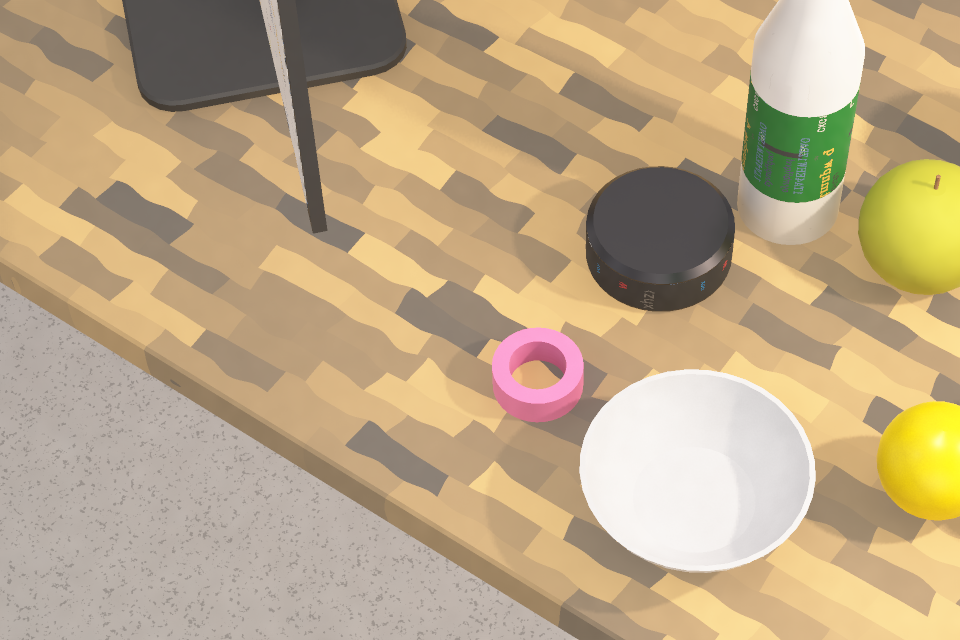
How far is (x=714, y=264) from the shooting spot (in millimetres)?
1256

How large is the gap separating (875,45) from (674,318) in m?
0.246

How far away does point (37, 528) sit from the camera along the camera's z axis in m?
2.283

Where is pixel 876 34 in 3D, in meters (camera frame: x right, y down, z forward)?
(0.248, -0.179, 1.394)

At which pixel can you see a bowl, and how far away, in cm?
(697,470), 121.1 cm

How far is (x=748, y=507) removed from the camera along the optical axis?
3.926 ft

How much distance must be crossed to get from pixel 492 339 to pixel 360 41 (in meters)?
0.235

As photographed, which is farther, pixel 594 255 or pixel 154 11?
pixel 154 11

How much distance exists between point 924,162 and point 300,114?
36.6 centimetres

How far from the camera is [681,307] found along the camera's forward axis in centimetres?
127.1

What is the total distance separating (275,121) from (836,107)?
0.357m

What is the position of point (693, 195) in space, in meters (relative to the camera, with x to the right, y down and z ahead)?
(0.123, -0.072, 1.281)

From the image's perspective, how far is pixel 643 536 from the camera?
118.4cm

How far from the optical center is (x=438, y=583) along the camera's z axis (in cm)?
223.3

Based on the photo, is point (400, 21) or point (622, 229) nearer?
point (622, 229)

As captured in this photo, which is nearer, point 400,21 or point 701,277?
point 701,277

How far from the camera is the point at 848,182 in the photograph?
4.355ft

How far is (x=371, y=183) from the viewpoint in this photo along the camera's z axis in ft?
4.388
